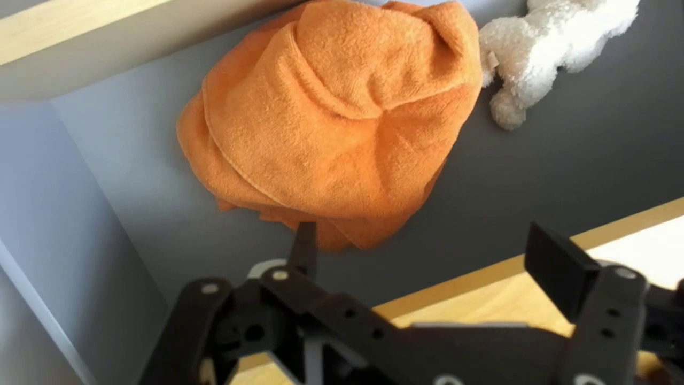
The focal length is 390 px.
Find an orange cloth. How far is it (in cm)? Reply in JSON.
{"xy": [324, 116], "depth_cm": 32.5}
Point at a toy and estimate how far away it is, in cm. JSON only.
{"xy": [552, 39], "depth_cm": 39.0}
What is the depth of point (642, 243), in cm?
27.9
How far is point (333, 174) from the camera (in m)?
0.344
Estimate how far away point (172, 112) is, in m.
0.431
